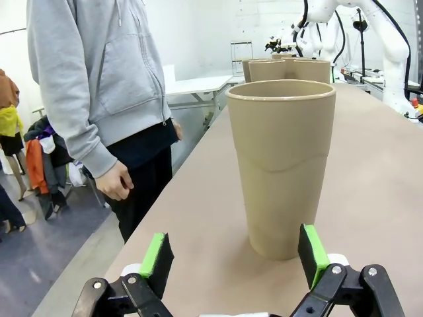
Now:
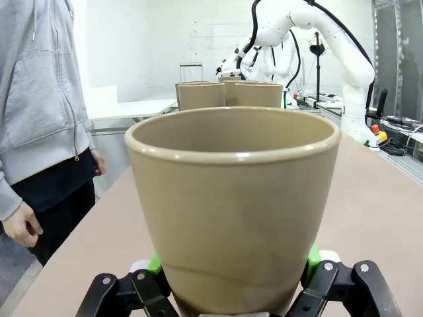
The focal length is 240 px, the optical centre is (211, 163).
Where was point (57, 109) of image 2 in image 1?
[146, 82]
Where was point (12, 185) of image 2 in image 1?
[107, 147]
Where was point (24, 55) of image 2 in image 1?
[112, 39]
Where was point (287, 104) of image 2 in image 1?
[335, 78]
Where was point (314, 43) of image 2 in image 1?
[357, 19]
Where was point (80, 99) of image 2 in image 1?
[162, 74]
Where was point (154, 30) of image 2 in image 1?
[200, 11]
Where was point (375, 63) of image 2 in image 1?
[418, 38]
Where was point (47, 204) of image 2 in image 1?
[140, 161]
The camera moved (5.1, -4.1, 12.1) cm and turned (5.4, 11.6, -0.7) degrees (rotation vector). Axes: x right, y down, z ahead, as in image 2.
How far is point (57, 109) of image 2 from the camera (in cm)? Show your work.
Match in image 1: (146, 82)
Lens distortion: too large to triangulate
Depth by eye ~ 43.2 cm
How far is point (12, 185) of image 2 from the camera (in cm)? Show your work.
Match in image 1: (107, 147)
Lens distortion: too large to triangulate
Depth by eye ~ 38.2 cm
